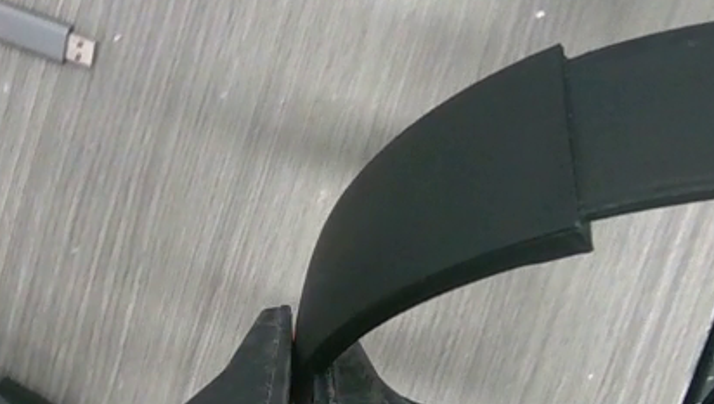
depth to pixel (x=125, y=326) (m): 0.335
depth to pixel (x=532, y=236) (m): 0.076
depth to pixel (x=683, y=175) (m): 0.071
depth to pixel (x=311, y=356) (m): 0.103
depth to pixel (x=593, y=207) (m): 0.073
